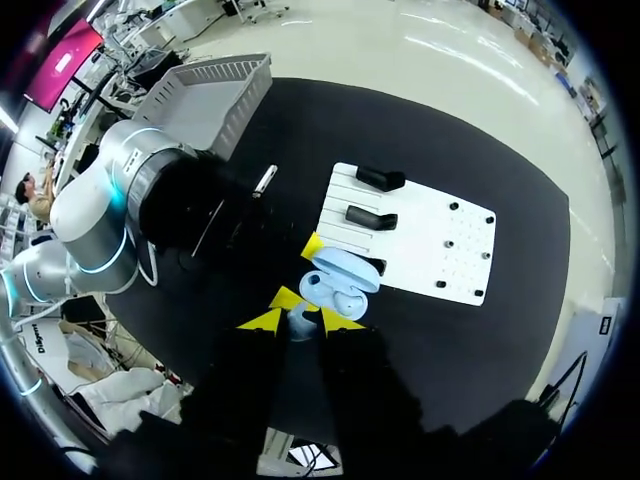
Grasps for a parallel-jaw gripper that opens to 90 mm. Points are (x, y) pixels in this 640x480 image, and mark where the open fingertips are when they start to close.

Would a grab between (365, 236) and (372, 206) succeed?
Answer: Yes

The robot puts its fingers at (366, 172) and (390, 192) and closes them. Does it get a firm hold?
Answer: No

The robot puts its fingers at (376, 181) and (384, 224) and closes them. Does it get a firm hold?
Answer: No

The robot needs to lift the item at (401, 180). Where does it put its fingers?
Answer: [[376, 197], [380, 168]]

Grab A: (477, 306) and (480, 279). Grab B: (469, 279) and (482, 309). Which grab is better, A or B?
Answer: A

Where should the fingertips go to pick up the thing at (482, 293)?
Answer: [[477, 303], [479, 282]]

